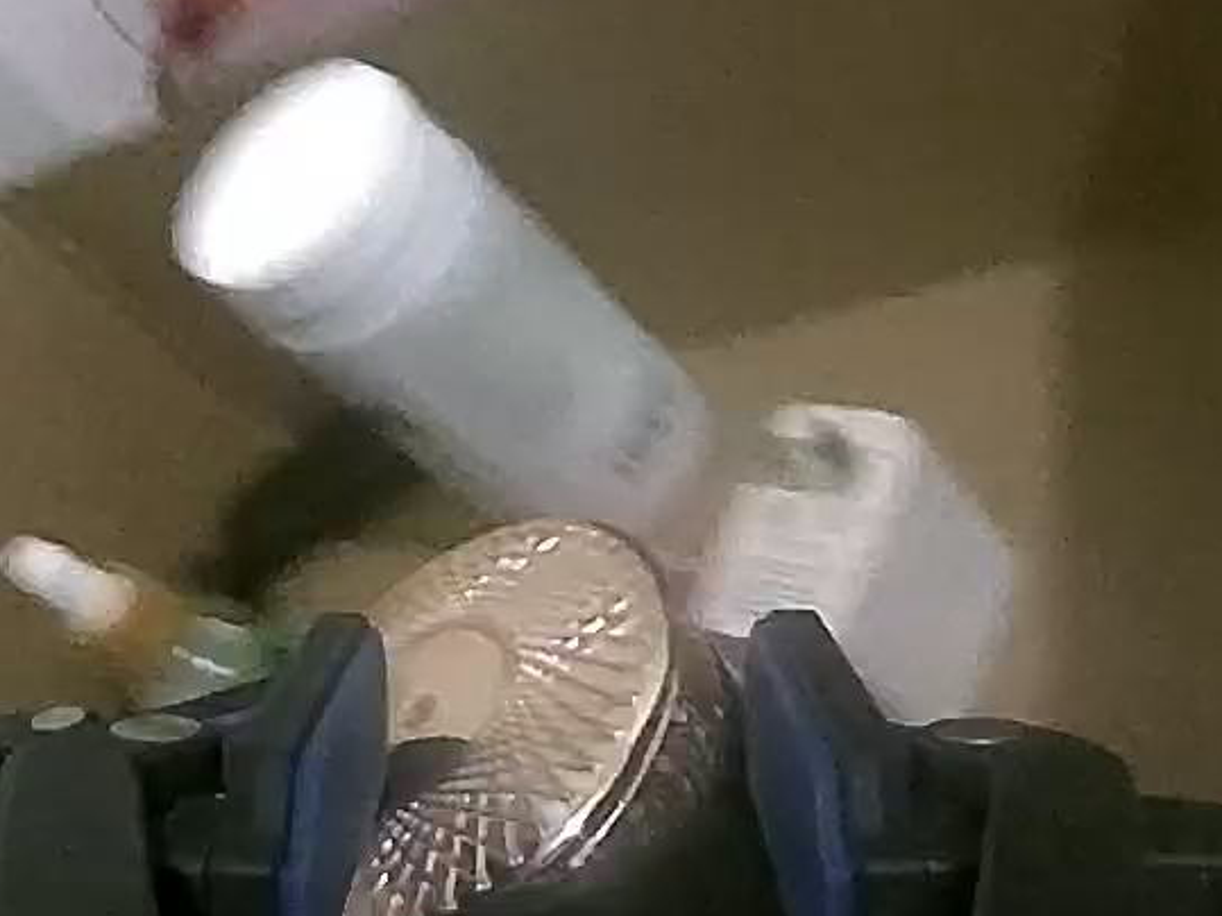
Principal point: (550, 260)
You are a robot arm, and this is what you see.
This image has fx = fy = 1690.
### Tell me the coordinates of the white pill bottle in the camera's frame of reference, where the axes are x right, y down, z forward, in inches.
[-1.4, -0.1, 10.4]

